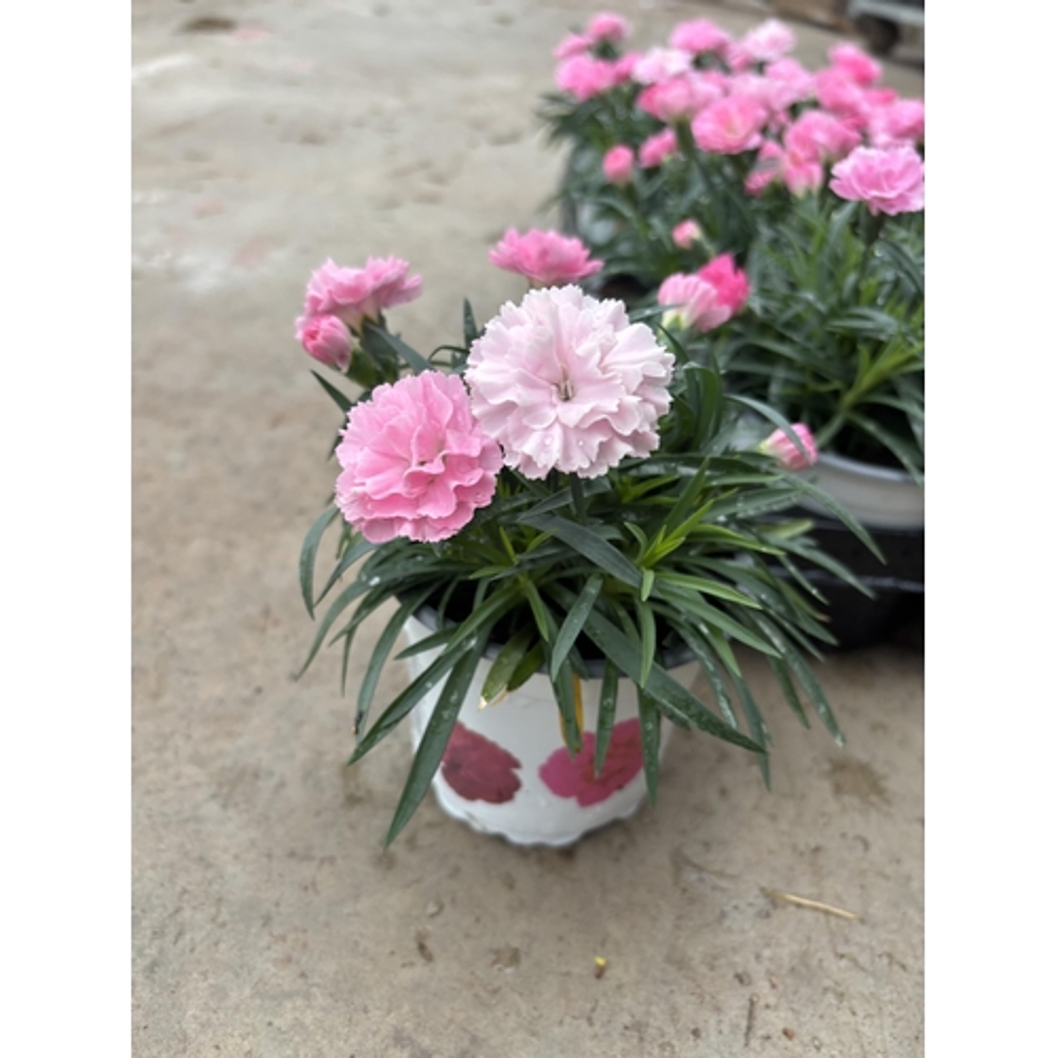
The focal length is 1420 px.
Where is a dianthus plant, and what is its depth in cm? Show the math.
Pixel: (557, 517)
Edges: (299, 331), (836, 724)
Size in the image = sqrt((836 - 299)**2 + (724 - 331)**2) = 665 px
Actual size ~ 25.4 cm
Depth = focal length * actual size / size in the image = 1420 * 25.4 / 665 = 54.2 cm
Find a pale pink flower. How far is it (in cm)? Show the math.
Pixel: (568, 384)
Edges: (468, 358), (667, 409)
Size in the image = sqrt((667 - 468)**2 + (409 - 358)**2) = 205 px
Actual size ~ 6.6 cm
Depth = focal length * actual size / size in the image = 1420 * 6.6 / 205 = 45.7 cm
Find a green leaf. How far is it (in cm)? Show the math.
Pixel: (436, 737)
Edges: (388, 847), (483, 635)
Size in the image = sqrt((483 - 388)**2 + (847 - 635)**2) = 232 px
Actual size ~ 8.9 cm
Depth = focal length * actual size / size in the image = 1420 * 8.9 / 232 = 54.5 cm
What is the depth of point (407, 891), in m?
0.626
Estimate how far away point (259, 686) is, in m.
0.723
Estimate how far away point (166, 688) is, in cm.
71.7
